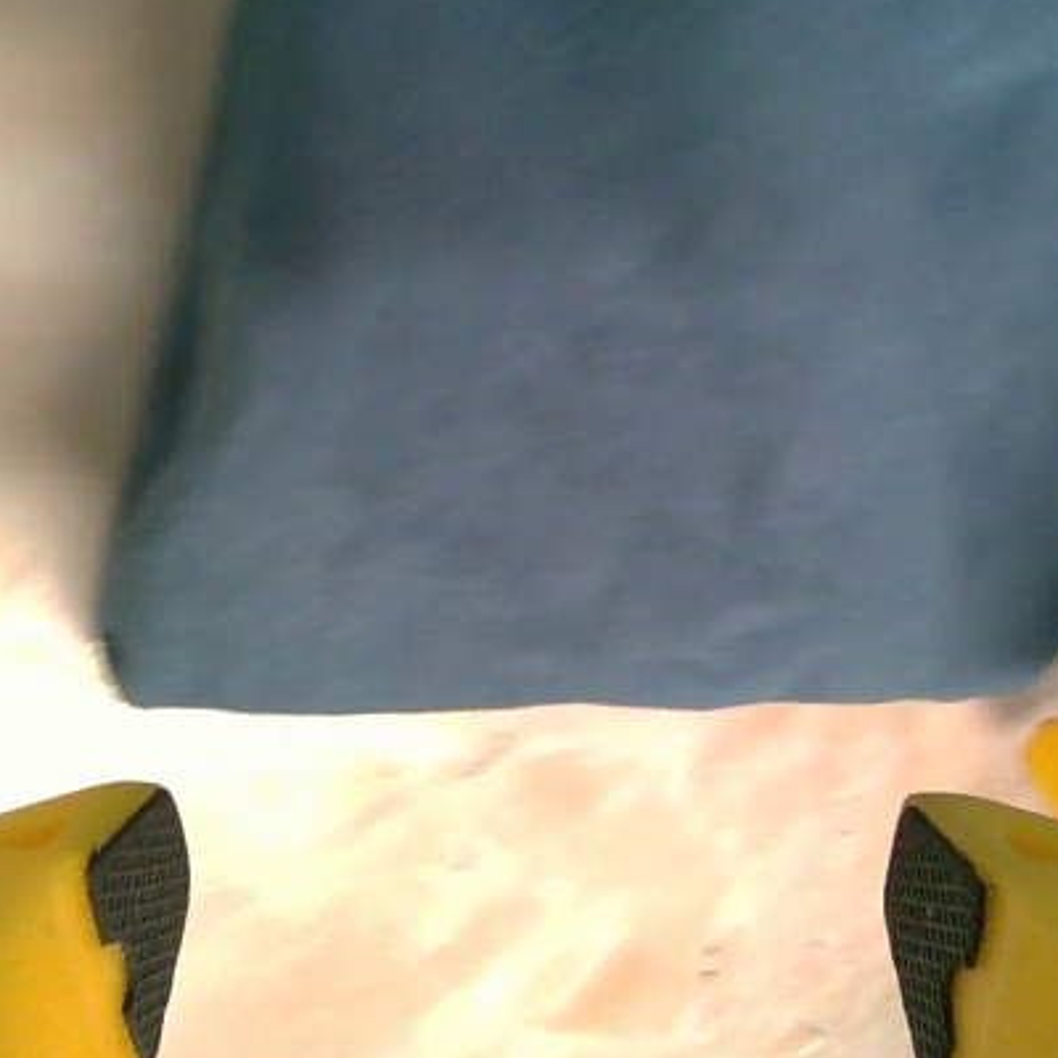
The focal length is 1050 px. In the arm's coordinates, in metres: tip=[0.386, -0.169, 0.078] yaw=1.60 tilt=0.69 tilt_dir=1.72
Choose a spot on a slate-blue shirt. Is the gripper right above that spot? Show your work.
Slate-blue shirt: pixel (678, 294)
Where the gripper would land: (262, 604)
Gap right in the picture ≈ 0.065 m
Gap up in the picture ≈ 0.033 m
Picture right, in the arm's axes = (cos(yaw), sin(yaw)) = (cos(1.60), sin(1.60)) = (-0.029, 1.000)
Picture up, in the arm's axes = (-sin(yaw), cos(yaw)) = (-1.000, -0.029)
Move = gap right * picture right + gap up * picture up = 0.065 * (-0.029, 1.000) + 0.033 * (-1.000, -0.029) = (-0.035, 0.064) m
Target = tip + move = (0.386, -0.169) + (-0.035, 0.064) = (0.351, -0.105) m
Distance to move = sqrt((-0.035)^2 + 0.064^2) = 0.073 m
Lined up (within 0.02 m)? 0.073 >= 0.02, so no
